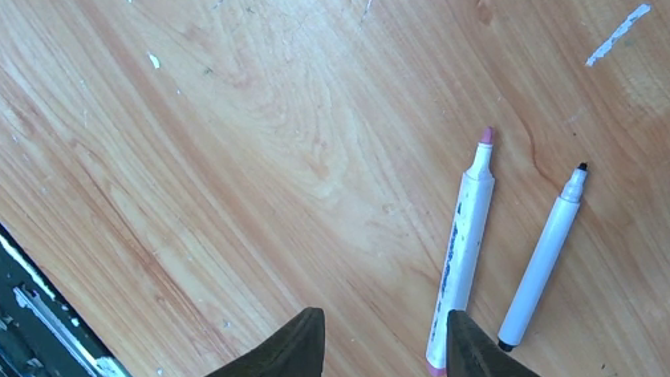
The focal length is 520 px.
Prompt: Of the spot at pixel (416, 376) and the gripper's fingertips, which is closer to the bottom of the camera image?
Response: The spot at pixel (416, 376).

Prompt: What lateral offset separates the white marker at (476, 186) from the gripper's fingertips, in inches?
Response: 1.3in to the right.

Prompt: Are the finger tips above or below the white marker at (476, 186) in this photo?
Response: Below.

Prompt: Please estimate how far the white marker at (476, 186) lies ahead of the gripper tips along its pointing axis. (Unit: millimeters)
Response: 68mm.

